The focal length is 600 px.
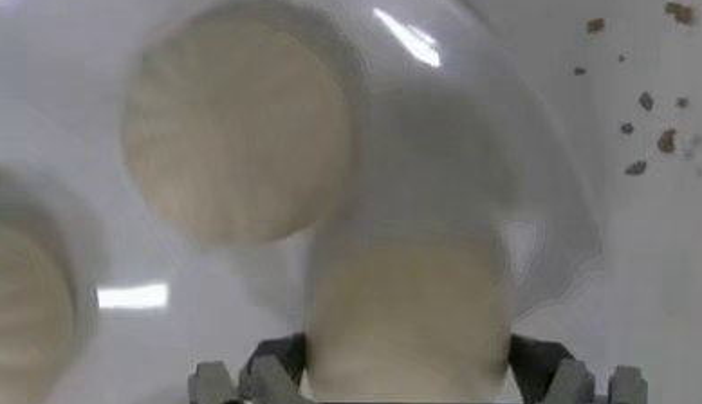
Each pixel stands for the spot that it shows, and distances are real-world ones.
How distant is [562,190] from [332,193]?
90mm

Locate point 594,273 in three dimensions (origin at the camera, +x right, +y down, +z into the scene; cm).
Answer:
(9.9, 2.9, 23.5)

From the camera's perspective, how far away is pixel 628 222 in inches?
10.02

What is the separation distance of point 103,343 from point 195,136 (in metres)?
0.086

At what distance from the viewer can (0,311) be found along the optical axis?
184 millimetres

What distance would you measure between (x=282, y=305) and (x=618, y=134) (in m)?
0.160

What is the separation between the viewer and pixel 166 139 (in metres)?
0.210

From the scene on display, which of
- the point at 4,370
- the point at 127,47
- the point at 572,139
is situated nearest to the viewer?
the point at 4,370

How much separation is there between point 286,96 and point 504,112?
3.25 inches

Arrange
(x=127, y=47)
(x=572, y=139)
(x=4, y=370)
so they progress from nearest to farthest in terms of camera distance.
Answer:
(x=4, y=370) < (x=127, y=47) < (x=572, y=139)

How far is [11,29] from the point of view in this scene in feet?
0.678

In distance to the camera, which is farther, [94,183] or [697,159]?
[697,159]

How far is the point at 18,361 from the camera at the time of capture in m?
0.183

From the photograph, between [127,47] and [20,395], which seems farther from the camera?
[127,47]

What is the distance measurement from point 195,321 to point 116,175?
62 mm

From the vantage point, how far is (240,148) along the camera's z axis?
209mm

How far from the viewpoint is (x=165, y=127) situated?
0.210 metres

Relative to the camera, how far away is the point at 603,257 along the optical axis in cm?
23.5

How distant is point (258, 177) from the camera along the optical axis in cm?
21.1

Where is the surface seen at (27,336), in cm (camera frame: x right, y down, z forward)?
(-10.0, 4.2, 18.6)

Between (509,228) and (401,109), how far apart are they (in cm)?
6.4

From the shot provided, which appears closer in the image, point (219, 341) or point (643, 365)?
point (219, 341)

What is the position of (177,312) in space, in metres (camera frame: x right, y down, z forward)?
(-0.065, 0.042, 0.227)
